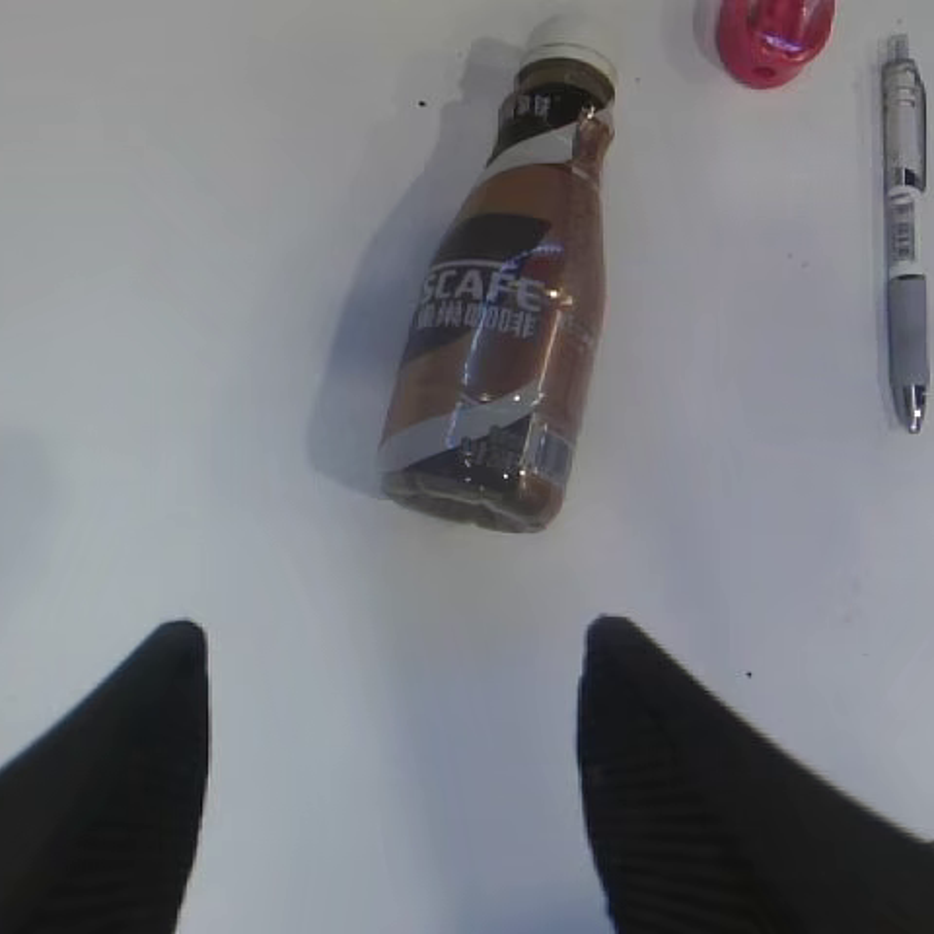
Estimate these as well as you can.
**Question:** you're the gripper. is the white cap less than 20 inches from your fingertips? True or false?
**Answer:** True

